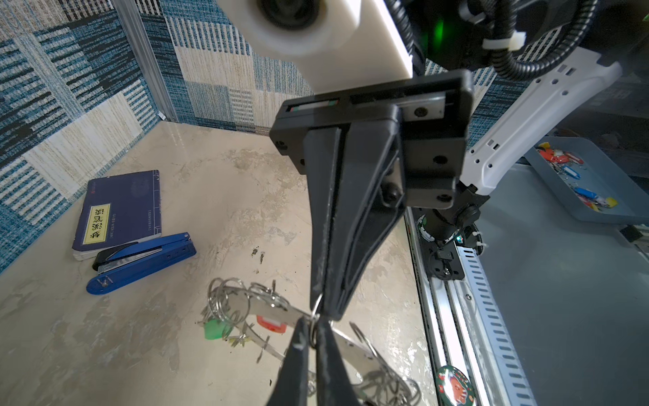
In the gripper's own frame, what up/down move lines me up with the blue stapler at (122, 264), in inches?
7.0 inches down
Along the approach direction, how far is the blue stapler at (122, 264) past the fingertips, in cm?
23.3 centimetres
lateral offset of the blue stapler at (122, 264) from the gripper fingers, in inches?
12.2 inches to the left
